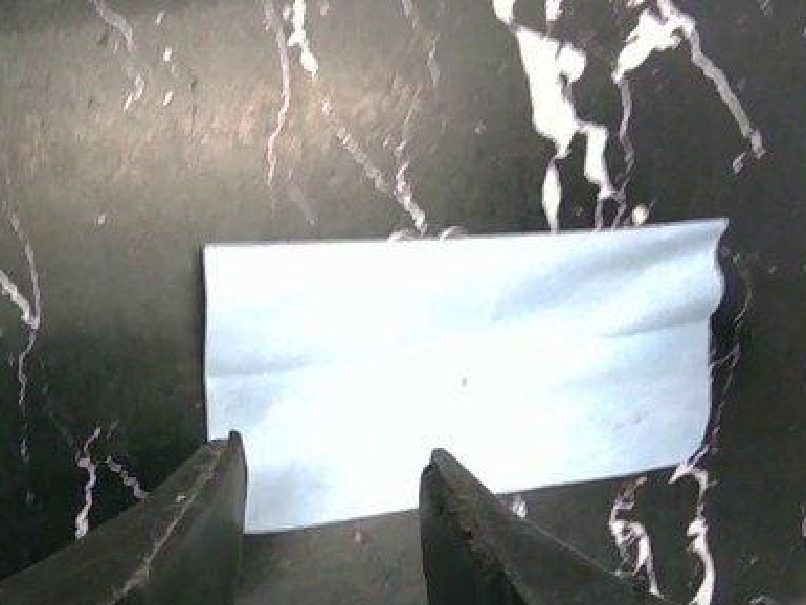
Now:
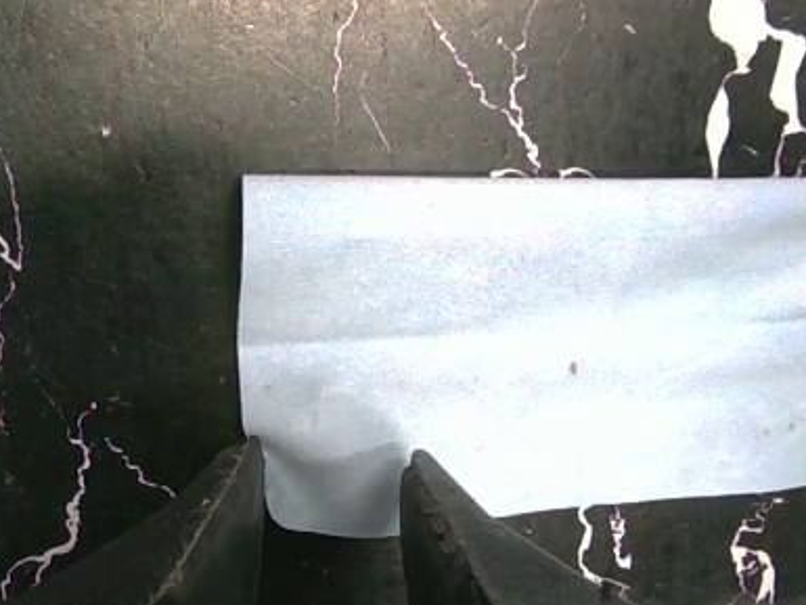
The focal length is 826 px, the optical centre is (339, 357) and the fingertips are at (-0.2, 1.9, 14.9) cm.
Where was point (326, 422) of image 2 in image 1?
[275, 433]
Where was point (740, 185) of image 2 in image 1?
[571, 236]
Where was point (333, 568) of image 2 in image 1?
[292, 559]
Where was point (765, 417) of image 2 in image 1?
[617, 413]
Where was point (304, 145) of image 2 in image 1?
[249, 223]
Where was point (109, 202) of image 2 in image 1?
[105, 271]
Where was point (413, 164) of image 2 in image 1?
[331, 232]
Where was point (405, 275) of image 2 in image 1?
[332, 315]
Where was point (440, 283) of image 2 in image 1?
[359, 320]
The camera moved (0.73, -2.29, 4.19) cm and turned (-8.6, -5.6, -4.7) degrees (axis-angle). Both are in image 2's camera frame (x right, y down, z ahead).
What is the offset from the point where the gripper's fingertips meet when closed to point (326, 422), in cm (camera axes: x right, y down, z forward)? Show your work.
Match in image 1: (275, 433)
Lens distortion: small
Corrected for the turn = (275, 433) rotated by (8.6, 5.6, 4.7) degrees = (355, 307)
Shift in y = 307 − 422 = -115 px
Pixels from centre = 307 − 357 = -50 px
Depth = (focal length × move down − pixels from centre × move ahead) / shift = (826 × (-2.29) − (-50) × 4.19) / (-115) = (-1891.54 − (-209.5)) / (-115) = -1682.04 / (-115) = 14.6 cm
Right of the camera = (x − centre x) × depth / focal length = (326 − 339) × 14.6 / 826 = -0.2 cm
Down from the camera = (y − centre y) × depth / focal length = (422 − 357) × 14.6 / 826 = 1.1 cm
From the fingertips = (right, down, depth) − fingertips = (-0.2, 1.1, 14.6) − (-0.2, 1.9, 14.9) = (0.0, -0.8, -0.3) cm
Between the fingers? yes
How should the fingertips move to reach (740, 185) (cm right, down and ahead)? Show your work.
Match in image 1: (571, 236)
Lens distortion: small
Corrected for the turn = (571, 236) rotated by (8.6, 5.6, 4.7) degrees = (686, 124)
Shift in y = 124 − 185 = -61 px
Pixels from centre = 124 − 357 = -233 px
Depth = (focal length × move down − pixels from centre × move ahead) / shift = (826 × (-2.29) − (-233) × 4.19) / (-61) = (-1891.54 − (-976.27)) / (-61) = -915.27 / (-61) = 15.0 cm
Right of the camera = (x − centre x) × depth / focal length = (740 − 339) × 15.0 / 826 = 7.3 cm
Down from the camera = (y − centre y) × depth / focal length = (185 − 357) × 15.0 / 826 = -3.1 cm
From the fingertips = (right, down, depth) − fingertips = (7.3, -3.1, 15.0) − (-0.2, 1.9, 14.9) = (7.5, -5.0, 0.1) cm
Between the fingers? no
